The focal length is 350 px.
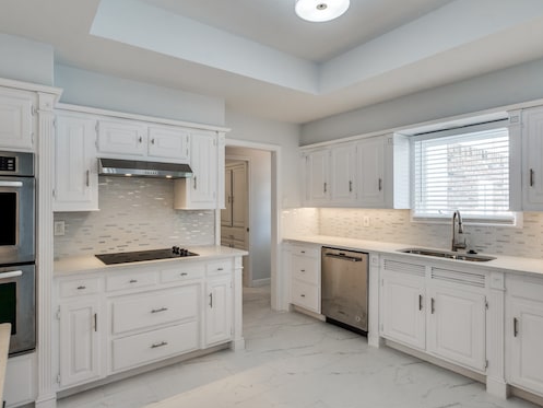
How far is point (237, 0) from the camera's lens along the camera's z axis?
240 centimetres

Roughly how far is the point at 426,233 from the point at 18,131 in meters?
3.60

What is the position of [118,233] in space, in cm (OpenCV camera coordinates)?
(-142, 27, 319)

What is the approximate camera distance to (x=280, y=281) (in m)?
4.53

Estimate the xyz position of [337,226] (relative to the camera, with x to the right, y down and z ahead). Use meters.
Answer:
(0.86, 0.30, 4.60)

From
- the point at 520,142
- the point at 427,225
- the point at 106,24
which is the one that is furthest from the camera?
the point at 427,225

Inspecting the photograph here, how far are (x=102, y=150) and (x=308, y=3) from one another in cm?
196

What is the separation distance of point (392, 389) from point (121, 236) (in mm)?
2606

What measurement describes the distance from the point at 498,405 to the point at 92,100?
12.8ft

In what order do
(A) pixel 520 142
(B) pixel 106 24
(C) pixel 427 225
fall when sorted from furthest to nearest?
(C) pixel 427 225, (A) pixel 520 142, (B) pixel 106 24

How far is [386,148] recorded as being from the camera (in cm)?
368

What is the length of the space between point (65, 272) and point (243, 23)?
7.44 feet

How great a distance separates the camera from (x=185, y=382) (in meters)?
2.72

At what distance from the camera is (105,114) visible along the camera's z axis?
2833 millimetres

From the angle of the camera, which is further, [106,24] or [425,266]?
[425,266]

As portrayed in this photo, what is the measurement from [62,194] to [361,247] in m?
2.74

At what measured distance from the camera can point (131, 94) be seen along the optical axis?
3165mm

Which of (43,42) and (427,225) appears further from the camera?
(427,225)

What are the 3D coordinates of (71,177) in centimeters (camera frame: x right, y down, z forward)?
(-158, -21, 268)

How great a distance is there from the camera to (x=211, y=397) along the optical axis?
2.51 m

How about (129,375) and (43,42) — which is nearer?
(43,42)

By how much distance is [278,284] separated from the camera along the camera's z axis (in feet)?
14.8

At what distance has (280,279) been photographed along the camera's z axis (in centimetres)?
453
